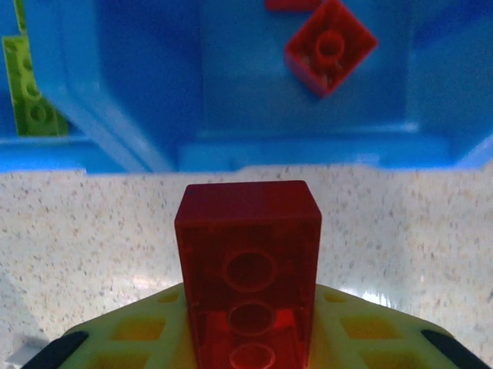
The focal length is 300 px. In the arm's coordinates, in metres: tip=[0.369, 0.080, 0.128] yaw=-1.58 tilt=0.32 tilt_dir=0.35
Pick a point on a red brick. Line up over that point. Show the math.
Red brick: at (248, 262)
Spot straight below the gripper: (252, 299)
Error right in the image ≈ 0.002 m
Error up in the image ≈ 0.021 m
Image right, in the arm's axes = (cos(yaw), sin(yaw)) = (cos(-1.58), sin(-1.58)) = (-0.009, -1.000)
Image up, in the arm's axes = (-sin(yaw), cos(yaw)) = (1.000, -0.009)
Move = error right * image right + error up * image up = 0.002 * (-0.009, -1.000) + 0.021 * (1.000, -0.009) = (0.021, -0.002) m
Goal = tip + move = (0.369, 0.080) + (0.021, -0.002) = (0.390, 0.078) m
Length of the move = sqrt(0.021^2 + (-0.002)^2) = 0.021 m
Lined up to begin with (within 0.02 m)? 0.021 >= 0.02, so no
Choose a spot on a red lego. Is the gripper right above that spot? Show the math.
Red lego: at (330, 48)
Spot straight below the gripper: (252, 299)
Error right in the image ≈ 0.031 m
Error up in the image ≈ 0.092 m
Image right, in the arm's axes = (cos(yaw), sin(yaw)) = (cos(-1.58), sin(-1.58)) = (-0.009, -1.000)
Image up, in the arm's axes = (-sin(yaw), cos(yaw)) = (1.000, -0.009)
Move = error right * image right + error up * image up = 0.031 * (-0.009, -1.000) + 0.092 * (1.000, -0.009) = (0.092, -0.032) m
Goal = tip + move = (0.369, 0.080) + (0.092, -0.032) = (0.461, 0.048) m
Length of the move = sqrt(0.092^2 + (-0.032)^2) = 0.097 m
Lined up (within 0.02 m)? 0.097 >= 0.02, so no
